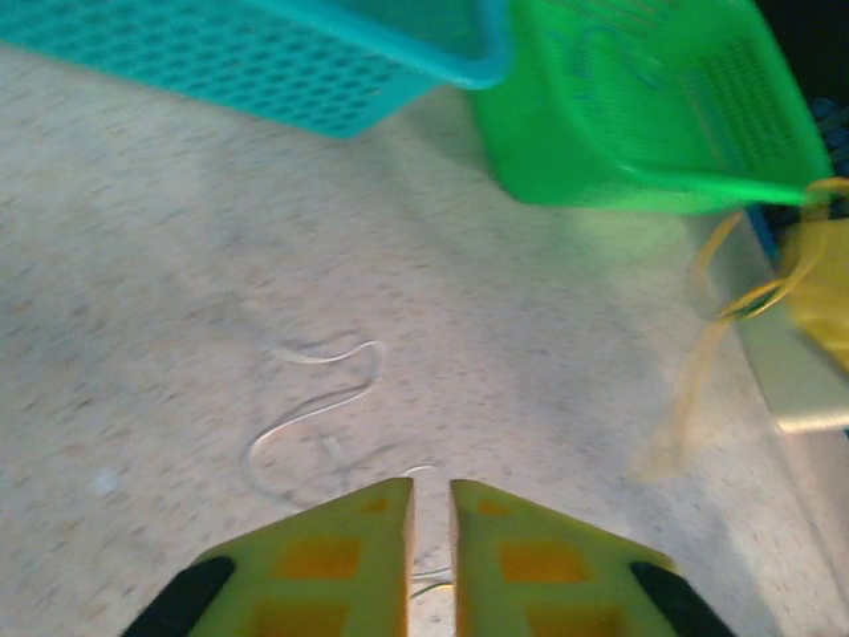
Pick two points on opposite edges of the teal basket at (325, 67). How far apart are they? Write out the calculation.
Real span ≈ 19.5 cm
Opposite edges: (94, 68), (507, 68)
Apparent span = 507 − 94 = 413 px
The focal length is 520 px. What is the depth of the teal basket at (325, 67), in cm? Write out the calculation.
Depth = focal length × real span ÷ apparent span = 520 × 19.5 ÷ 413 = 24.6 cm
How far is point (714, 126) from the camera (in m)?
0.55
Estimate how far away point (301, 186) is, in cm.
28.8
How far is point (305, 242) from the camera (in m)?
0.28
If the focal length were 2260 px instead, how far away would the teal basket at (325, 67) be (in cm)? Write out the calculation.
Depth = focal length × real span ÷ apparent span = 2260 × 19.5 ÷ 413 = 106.7 cm
